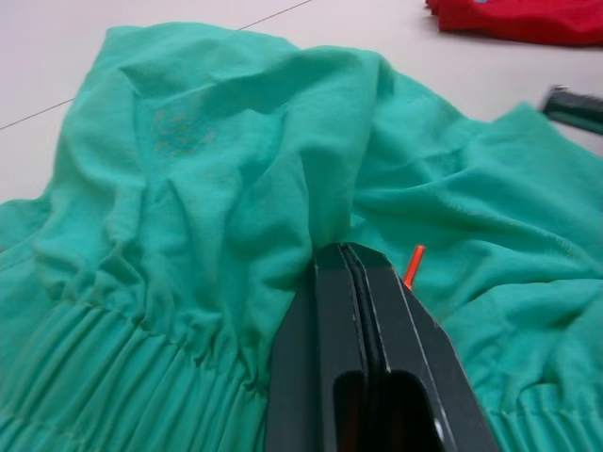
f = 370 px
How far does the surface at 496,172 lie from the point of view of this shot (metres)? Roughly 0.106 metres.
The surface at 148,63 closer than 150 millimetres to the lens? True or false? True
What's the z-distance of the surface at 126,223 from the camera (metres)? About 0.082 metres.
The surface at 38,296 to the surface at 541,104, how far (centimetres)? Roughly 24.6 centimetres in a straight line.
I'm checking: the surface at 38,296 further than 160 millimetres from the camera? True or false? False
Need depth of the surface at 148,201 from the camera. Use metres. Maybe 0.090 metres.
